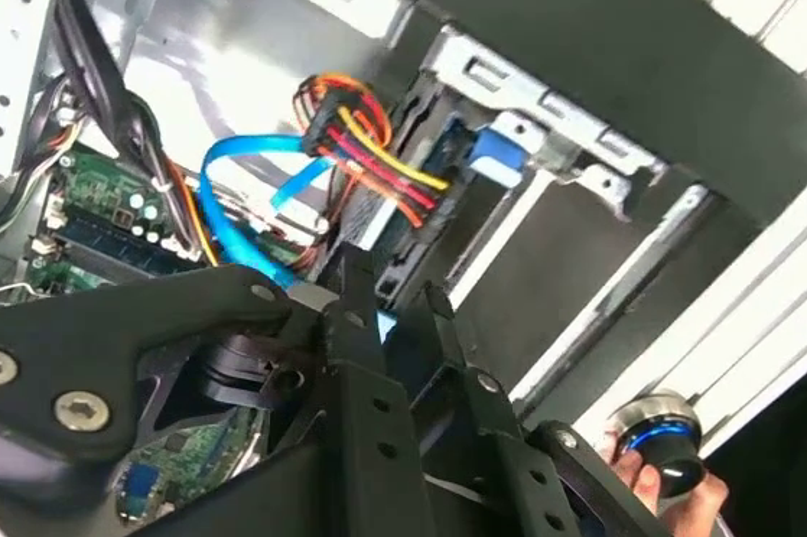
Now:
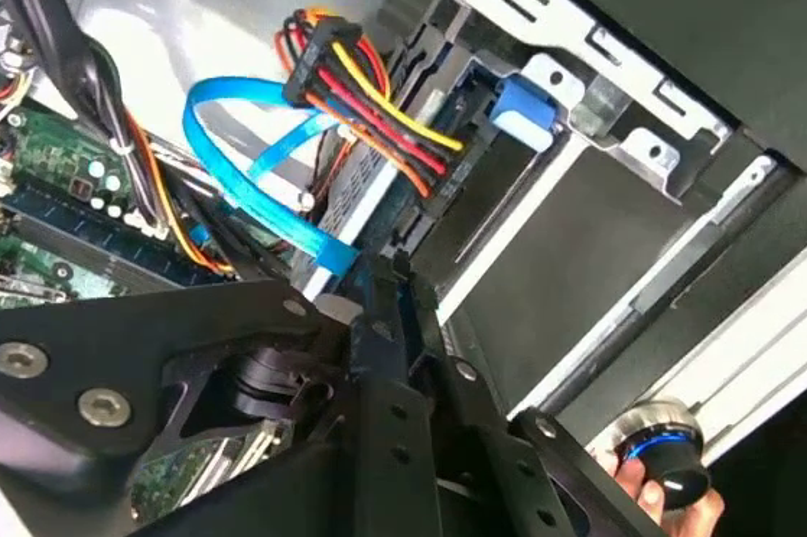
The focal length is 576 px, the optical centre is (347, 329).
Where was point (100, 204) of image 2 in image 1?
[140, 231]
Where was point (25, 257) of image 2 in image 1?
[73, 279]
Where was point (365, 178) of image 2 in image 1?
[371, 208]
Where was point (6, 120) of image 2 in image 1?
[58, 162]
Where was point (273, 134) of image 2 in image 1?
[294, 167]
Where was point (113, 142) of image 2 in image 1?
[154, 180]
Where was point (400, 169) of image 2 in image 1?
[397, 205]
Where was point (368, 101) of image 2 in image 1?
[368, 152]
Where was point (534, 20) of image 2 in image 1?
[496, 90]
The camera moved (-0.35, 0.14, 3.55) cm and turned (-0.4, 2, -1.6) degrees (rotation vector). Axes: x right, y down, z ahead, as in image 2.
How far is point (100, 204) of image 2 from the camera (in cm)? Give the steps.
In image 1: (140, 231)
Lens distortion: small
With the camera's turn undone = (140, 231) rotated by (0.4, -2, 1.6) degrees = (120, 219)
Parallax in x = 120 - 100 = 20 px
Pixels from centre = 120 - 347 = -227 px
Depth = (focal length * move right - pixels from centre * move ahead) / parallax = (576 * (-0.35) - (-227) * 3.55) / 20 = (-201.6 - (-805.85)) / 20 = 604.25 / 20 = 30.2 cm
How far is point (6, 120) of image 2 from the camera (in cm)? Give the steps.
In image 1: (58, 162)
Lens distortion: small
With the camera's turn undone = (58, 162) rotated by (0.4, -2, 1.6) degrees = (37, 146)
Parallax in x = 37 - 6 = 31 px
Pixels from centre = 37 - 347 = -310 px
Depth = (focal length * move right - pixels from centre * move ahead) / parallax = (576 * (-0.35) - (-310) * 3.55) / 31 = (-201.6 - (-1100.5)) / 31 = 898.9 / 31 = 29.0 cm
